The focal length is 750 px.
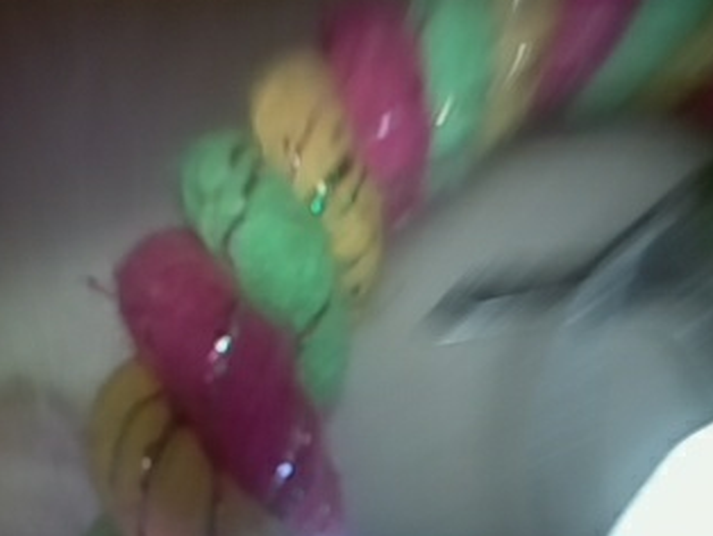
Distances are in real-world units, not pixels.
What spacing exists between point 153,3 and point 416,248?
4.0 cm

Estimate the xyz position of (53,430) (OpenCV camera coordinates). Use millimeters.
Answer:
(-34, 18, 80)

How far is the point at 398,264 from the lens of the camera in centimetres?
9.1

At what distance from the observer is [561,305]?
9.5 centimetres

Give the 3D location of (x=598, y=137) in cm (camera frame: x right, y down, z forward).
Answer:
(2.7, -1.5, 9.4)

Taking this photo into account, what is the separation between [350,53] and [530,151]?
0.03 meters

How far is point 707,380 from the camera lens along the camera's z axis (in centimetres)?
9.7

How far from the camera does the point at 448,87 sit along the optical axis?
81mm

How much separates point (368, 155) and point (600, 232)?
0.03 metres

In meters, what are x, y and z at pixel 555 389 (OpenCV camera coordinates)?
(0.023, 0.014, 0.093)

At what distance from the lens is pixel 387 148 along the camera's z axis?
81 mm

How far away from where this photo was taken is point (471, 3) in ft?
0.27

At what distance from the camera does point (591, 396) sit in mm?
94

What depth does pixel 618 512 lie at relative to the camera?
9.2cm

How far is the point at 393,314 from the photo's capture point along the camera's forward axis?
0.09 metres

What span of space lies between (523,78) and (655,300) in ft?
0.11
